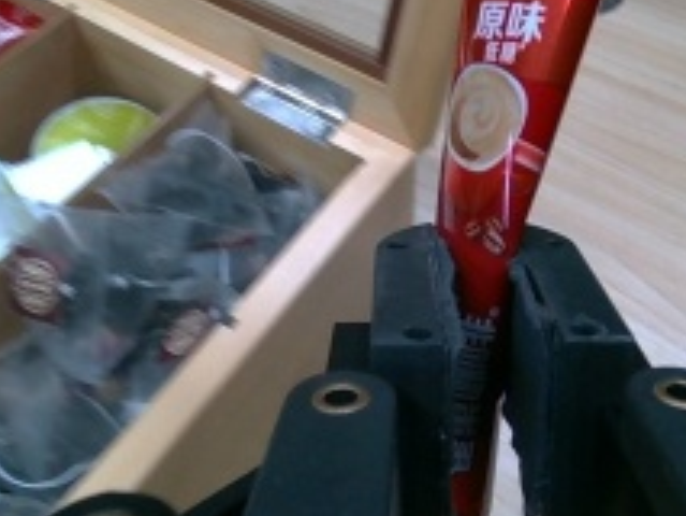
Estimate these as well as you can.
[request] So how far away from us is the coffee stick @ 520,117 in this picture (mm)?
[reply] Depth: 82 millimeters.
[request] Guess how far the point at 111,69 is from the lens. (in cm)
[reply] Somewhere near 28.0 centimeters.
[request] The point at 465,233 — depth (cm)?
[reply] Looks like 9.1 centimeters.
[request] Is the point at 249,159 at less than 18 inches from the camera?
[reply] Yes.
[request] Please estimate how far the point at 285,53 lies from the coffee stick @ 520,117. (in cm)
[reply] They're about 17.1 centimeters apart.
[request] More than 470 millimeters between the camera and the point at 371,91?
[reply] No.
